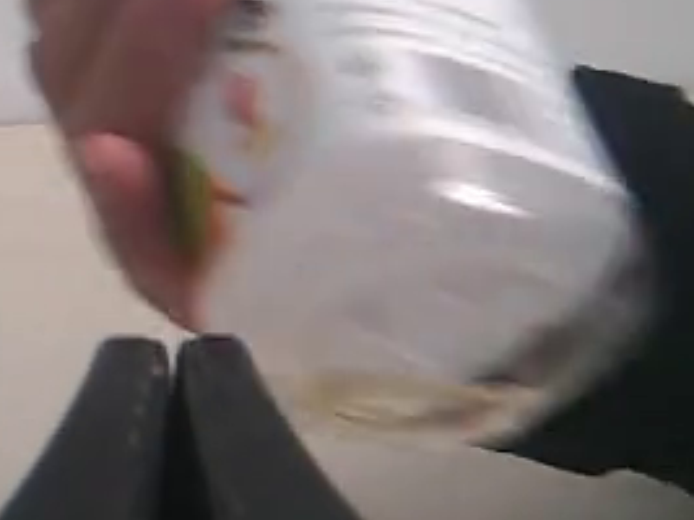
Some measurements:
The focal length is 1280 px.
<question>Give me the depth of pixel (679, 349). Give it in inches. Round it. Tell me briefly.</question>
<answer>From the viewpoint of this photo, pixel (679, 349) is 12 in away.</answer>
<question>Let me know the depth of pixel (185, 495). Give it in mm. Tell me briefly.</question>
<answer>The camera sees pixel (185, 495) at a depth of 101 mm.</answer>
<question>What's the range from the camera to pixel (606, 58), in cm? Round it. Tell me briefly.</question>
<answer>The range from the camera to pixel (606, 58) is 71 cm.</answer>
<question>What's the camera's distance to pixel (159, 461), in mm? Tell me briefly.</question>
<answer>From the lens, pixel (159, 461) is about 96 mm away.</answer>
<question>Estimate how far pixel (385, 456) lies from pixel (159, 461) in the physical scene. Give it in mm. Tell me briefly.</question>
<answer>The distance from pixel (159, 461) to pixel (385, 456) is 380 mm.</answer>
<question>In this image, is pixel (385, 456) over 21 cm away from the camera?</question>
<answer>yes</answer>
